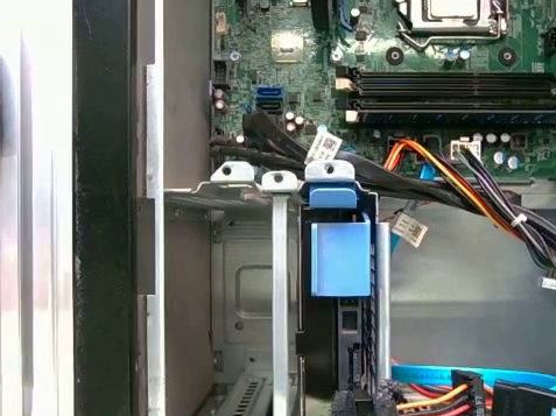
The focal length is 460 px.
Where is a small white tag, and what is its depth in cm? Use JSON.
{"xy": [408, 227], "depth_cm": 27.0}
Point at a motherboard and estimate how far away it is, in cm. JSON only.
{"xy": [444, 47], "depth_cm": 30.6}
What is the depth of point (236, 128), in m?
0.30
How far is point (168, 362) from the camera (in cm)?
21.5
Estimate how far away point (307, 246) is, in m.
0.17
